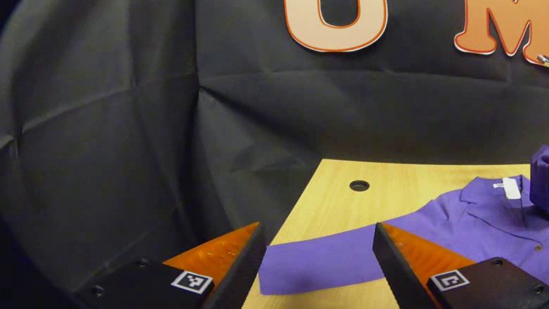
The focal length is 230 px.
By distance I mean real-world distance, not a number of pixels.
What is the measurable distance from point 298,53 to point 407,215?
58.4 cm

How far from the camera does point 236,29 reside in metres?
0.606

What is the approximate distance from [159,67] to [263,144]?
482mm

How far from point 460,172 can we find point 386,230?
0.657 m

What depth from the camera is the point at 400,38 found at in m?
0.425

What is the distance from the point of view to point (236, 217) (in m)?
0.952

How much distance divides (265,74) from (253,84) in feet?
0.199

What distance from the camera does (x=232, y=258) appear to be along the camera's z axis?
0.108 m

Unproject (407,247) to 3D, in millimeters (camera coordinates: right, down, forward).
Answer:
(72, 64, 102)

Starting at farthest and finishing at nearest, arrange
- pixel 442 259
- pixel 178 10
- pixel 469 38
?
pixel 178 10 > pixel 469 38 > pixel 442 259

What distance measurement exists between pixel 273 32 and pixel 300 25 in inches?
3.65

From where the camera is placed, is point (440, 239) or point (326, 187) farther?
point (326, 187)

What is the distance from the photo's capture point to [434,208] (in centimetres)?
43.9

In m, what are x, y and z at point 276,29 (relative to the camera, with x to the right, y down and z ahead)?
(-0.010, -0.417, 0.574)

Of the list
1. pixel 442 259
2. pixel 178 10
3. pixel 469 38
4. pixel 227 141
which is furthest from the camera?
pixel 227 141

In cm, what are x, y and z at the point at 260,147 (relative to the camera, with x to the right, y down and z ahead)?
(-5.2, -3.1, 84.7)

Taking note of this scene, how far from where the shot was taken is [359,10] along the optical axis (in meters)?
0.428

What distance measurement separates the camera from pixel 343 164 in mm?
753

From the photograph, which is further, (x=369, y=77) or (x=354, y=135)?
(x=354, y=135)

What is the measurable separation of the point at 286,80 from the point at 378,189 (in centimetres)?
46.1

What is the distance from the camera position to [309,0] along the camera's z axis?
0.472m

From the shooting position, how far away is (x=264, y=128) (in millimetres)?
802

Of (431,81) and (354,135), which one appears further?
(354,135)
